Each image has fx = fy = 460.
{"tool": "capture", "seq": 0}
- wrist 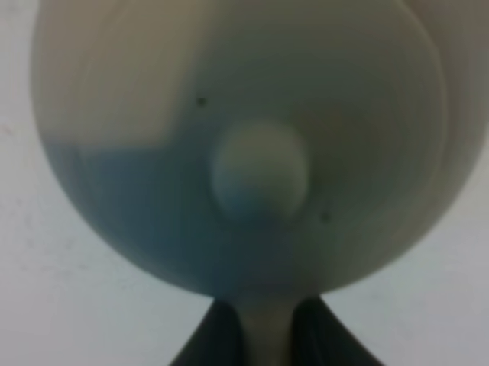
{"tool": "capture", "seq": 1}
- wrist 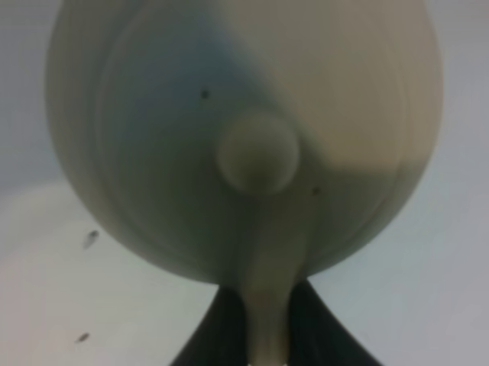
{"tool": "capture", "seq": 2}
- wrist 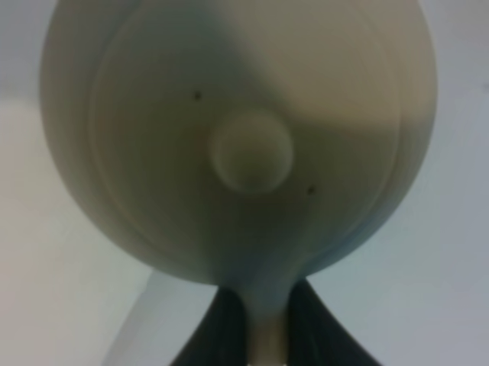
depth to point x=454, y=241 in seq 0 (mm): 174
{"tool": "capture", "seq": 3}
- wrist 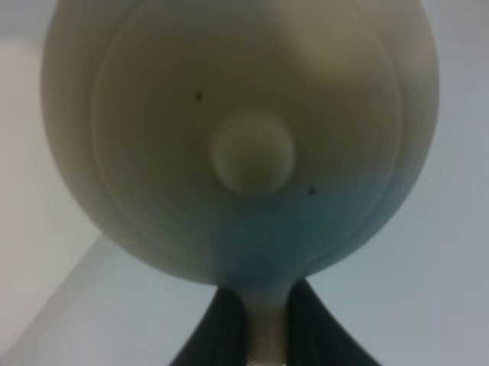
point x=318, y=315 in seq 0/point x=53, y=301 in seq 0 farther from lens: point x=53, y=301 in seq 0
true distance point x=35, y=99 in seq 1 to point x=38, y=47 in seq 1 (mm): 16
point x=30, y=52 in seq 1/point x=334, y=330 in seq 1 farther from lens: point x=30, y=52 in seq 1
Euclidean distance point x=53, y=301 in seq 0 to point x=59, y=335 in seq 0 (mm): 21
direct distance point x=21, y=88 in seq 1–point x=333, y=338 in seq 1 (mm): 114
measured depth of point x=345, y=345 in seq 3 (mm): 85
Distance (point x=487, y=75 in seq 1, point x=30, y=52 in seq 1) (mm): 165
